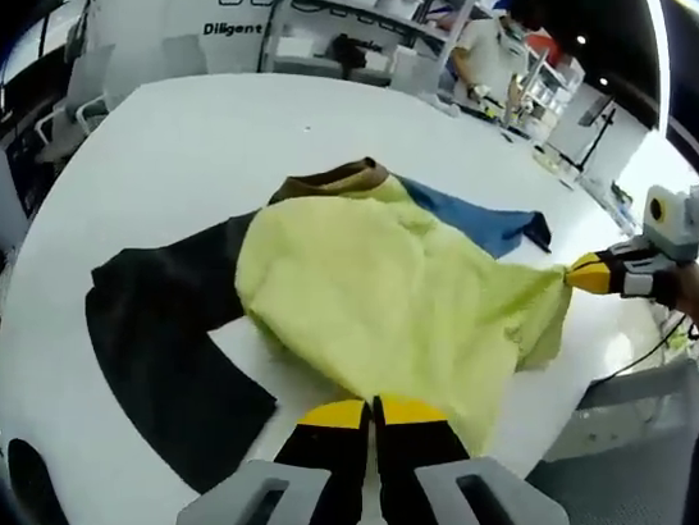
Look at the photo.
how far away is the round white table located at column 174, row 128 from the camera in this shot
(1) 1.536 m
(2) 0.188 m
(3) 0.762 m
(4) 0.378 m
(4) 0.378 m
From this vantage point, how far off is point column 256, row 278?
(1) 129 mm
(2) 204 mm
(2) 204 mm
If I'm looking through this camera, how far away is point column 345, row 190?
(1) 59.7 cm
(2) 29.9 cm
(2) 29.9 cm
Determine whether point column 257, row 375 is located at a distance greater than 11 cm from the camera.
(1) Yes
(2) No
(1) Yes
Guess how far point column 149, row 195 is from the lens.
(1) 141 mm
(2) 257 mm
(2) 257 mm
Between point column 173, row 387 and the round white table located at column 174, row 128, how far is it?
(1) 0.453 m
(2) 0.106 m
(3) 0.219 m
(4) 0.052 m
(1) 0.453 m
